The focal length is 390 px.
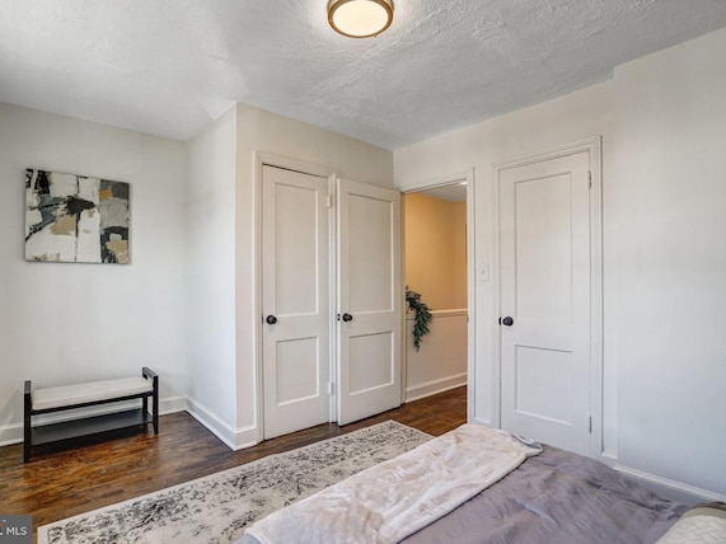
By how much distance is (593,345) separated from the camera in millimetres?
2623

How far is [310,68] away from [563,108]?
180 cm

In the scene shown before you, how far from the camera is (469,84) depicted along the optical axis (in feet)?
8.61

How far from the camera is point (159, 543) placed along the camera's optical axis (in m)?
1.77

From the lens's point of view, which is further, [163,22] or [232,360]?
[232,360]

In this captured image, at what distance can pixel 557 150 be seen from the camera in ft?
9.18

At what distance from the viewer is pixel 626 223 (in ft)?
7.82

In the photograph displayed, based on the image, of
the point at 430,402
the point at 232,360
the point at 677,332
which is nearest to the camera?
the point at 677,332

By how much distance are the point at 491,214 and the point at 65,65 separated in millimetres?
3097

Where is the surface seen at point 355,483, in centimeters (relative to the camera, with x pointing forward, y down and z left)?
(128, 70, 3)

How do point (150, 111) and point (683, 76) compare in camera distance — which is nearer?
point (683, 76)

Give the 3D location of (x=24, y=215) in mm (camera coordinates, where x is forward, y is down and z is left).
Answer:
(2884, -434, 2597)

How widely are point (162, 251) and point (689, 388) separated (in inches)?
158

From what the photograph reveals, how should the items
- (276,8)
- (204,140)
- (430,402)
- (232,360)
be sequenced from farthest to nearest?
(430,402) → (204,140) → (232,360) → (276,8)

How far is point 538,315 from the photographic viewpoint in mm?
2899

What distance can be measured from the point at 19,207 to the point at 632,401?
4.43 meters

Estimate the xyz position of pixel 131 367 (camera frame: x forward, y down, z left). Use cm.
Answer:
(338, 85, 206)

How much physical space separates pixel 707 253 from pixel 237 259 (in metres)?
2.85

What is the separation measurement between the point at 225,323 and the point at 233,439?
850 millimetres

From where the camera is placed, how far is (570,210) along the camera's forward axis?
2751 mm

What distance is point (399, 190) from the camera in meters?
3.90

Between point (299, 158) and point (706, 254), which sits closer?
point (706, 254)

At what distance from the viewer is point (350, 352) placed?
11.3ft
